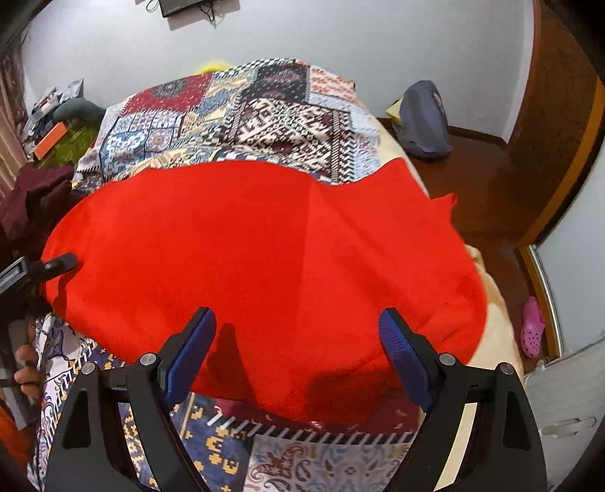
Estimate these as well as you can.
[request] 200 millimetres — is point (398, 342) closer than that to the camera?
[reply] Yes.
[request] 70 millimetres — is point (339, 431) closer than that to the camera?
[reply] No.
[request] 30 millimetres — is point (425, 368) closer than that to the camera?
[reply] No.
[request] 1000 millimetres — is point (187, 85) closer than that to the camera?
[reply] Yes.
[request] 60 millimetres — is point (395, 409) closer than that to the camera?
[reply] No.
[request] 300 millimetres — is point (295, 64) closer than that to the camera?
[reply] No.
